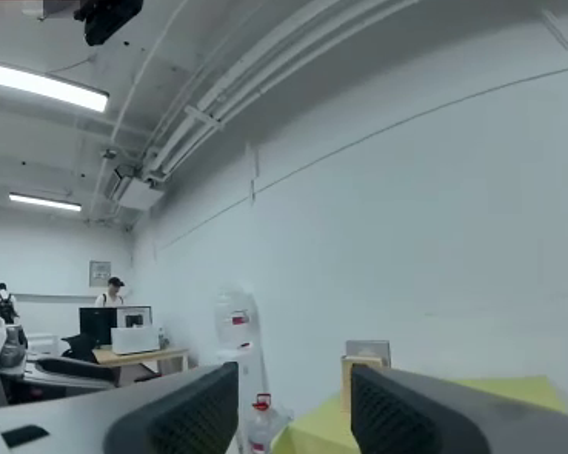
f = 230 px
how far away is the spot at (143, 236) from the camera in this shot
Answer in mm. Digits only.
4838
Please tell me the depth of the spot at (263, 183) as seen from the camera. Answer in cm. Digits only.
206.2
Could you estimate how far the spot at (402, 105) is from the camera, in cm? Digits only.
128.6
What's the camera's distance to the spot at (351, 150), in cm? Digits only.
148.7
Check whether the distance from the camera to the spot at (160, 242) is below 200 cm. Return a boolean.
false
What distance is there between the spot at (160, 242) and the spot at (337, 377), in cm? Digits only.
368.3
